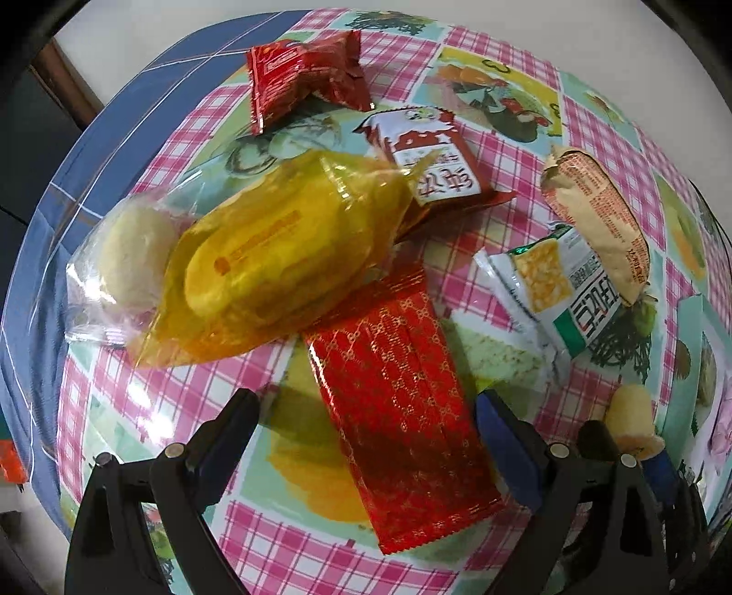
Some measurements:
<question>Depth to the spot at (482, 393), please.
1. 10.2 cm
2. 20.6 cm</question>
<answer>1</answer>
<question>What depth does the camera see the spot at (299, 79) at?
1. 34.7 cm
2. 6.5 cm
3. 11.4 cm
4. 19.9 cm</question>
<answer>3</answer>
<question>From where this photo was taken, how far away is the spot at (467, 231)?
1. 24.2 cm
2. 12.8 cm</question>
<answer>2</answer>
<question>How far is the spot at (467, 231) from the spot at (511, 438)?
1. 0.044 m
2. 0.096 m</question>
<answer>2</answer>
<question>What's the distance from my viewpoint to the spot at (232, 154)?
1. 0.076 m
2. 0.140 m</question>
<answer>2</answer>
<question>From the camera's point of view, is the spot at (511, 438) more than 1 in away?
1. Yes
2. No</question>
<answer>1</answer>
